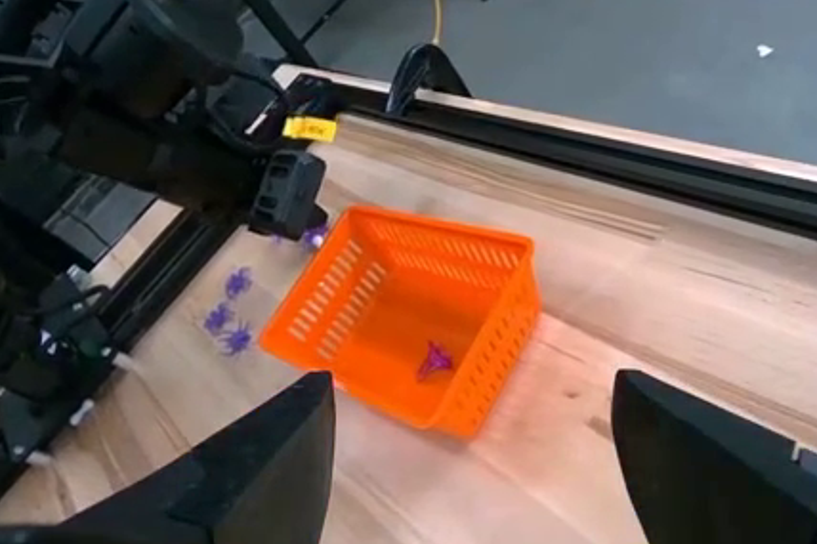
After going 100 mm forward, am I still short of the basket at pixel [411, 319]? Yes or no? yes
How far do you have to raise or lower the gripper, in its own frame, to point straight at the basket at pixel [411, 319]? down by 106 mm
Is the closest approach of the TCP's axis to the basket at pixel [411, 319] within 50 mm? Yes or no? no
